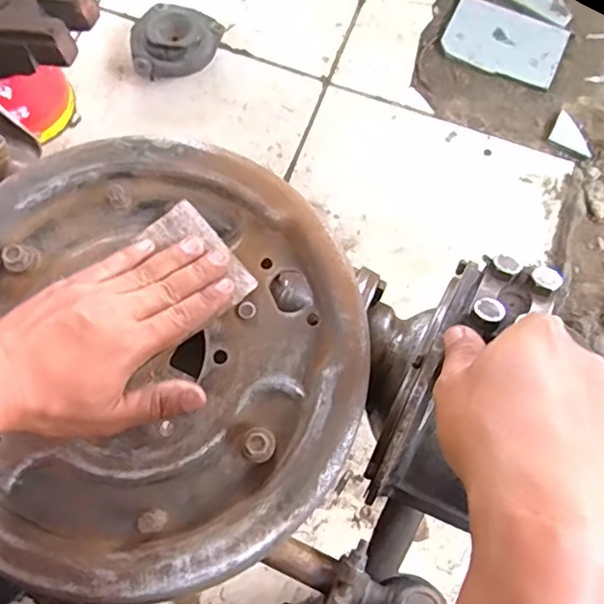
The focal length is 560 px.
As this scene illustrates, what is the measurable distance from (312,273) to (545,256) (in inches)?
20.87

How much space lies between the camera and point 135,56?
0.835 meters

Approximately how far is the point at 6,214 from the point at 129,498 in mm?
212

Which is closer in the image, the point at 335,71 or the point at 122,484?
the point at 122,484

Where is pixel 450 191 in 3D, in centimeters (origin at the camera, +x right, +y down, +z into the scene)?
(21.6, -16.1, 82.7)

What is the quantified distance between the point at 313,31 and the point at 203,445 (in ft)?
2.471

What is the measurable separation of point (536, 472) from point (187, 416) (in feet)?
0.741

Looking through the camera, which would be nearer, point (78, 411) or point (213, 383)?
point (78, 411)

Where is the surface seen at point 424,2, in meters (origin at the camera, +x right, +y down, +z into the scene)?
(0.197, -0.480, 0.919)

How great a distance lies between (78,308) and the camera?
13.00 inches

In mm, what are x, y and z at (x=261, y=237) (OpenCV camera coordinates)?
(-29, -45, 395)

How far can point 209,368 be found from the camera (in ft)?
1.221

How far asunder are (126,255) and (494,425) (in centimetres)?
26.1

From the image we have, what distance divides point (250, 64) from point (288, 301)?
59.5 centimetres

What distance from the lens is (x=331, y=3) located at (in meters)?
0.911

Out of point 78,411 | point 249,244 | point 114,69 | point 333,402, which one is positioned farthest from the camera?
point 114,69

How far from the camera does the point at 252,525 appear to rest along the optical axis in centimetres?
33.6

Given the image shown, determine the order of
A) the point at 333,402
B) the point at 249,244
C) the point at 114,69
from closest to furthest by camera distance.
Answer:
the point at 333,402 < the point at 249,244 < the point at 114,69

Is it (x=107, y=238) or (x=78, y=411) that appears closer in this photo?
(x=78, y=411)

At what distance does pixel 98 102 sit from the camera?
86.5 centimetres

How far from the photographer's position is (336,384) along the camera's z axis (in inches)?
14.08

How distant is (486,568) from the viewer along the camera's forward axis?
0.624 ft

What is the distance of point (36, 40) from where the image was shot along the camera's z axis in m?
0.617
